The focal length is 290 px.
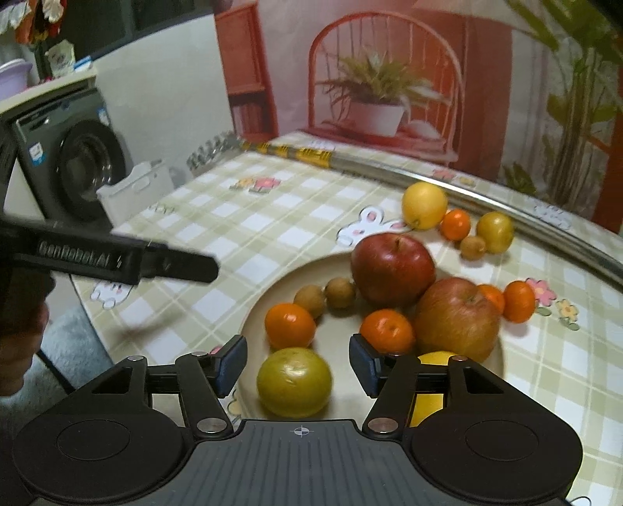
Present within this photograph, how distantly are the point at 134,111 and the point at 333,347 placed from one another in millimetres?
1541

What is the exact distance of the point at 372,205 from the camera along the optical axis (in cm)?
38.0

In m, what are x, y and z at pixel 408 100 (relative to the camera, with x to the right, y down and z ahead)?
(0.268, -0.418, 0.585)

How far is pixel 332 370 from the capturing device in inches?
8.21

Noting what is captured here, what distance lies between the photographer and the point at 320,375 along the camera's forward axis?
6.15 inches

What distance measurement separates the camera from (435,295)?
0.183 meters

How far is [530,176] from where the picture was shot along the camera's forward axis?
1.655 ft

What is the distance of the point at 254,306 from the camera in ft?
0.777

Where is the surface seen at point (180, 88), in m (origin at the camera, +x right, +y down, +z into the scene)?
(-0.565, -0.871, 1.105)

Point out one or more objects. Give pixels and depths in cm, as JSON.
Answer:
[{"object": "plate", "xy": [343, 393], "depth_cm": 19.3}, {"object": "yellow-green fruit", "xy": [294, 382], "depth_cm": 15.2}]

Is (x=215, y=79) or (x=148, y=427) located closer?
(x=148, y=427)

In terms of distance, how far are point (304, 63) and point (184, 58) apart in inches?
30.51

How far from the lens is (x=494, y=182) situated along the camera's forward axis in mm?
581

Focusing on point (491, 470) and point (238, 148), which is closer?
point (491, 470)

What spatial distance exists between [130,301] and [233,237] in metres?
0.151

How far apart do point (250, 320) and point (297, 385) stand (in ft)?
0.302

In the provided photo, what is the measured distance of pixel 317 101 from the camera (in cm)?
71.9

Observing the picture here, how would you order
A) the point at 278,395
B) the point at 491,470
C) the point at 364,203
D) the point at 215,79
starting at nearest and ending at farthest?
the point at 491,470
the point at 278,395
the point at 364,203
the point at 215,79
